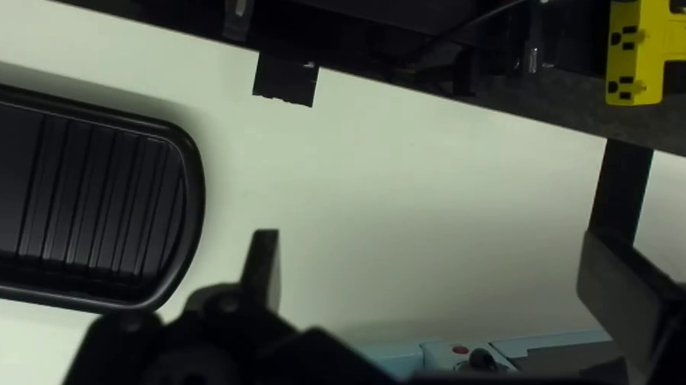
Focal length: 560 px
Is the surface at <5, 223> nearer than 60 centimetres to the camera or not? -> Yep
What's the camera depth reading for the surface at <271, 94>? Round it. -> 46 centimetres
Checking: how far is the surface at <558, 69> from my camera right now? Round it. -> 50 centimetres
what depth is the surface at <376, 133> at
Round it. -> 48 centimetres
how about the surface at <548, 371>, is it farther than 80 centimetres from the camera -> Nope
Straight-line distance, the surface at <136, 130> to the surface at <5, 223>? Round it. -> 12 centimetres
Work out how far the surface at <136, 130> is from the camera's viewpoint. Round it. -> 43 centimetres
